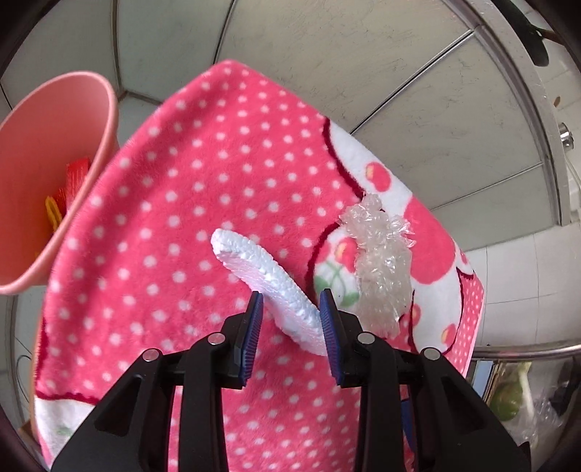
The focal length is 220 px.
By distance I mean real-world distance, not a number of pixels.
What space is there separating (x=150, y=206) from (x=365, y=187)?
0.549 ft

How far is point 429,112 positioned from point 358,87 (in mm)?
169

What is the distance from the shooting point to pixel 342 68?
0.35 m

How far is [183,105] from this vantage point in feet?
0.40

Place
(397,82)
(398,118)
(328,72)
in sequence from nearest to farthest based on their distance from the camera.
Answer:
1. (397,82)
2. (328,72)
3. (398,118)

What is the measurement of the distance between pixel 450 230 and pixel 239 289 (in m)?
0.88

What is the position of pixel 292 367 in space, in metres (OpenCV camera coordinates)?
(0.001, 0.089, 0.136)

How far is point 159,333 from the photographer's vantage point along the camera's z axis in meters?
0.11

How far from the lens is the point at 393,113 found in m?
0.41

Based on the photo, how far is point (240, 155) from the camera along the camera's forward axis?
147 mm

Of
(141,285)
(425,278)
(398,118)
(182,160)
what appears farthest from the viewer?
(398,118)

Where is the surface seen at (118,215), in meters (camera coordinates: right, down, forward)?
(-0.102, -0.014, 0.103)

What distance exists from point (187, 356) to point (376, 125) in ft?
1.86

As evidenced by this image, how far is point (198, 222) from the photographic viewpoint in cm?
12.9

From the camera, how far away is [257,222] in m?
0.15

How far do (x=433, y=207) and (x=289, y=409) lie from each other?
75.0 centimetres

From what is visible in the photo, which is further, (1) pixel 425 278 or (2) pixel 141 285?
(1) pixel 425 278

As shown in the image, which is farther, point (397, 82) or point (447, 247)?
point (397, 82)

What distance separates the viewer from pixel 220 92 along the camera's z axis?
0.14 meters

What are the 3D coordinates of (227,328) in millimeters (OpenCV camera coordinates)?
(-27, 38, 87)

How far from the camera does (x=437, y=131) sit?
402mm

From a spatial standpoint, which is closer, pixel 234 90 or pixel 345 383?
pixel 345 383

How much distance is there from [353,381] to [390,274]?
3.59 inches
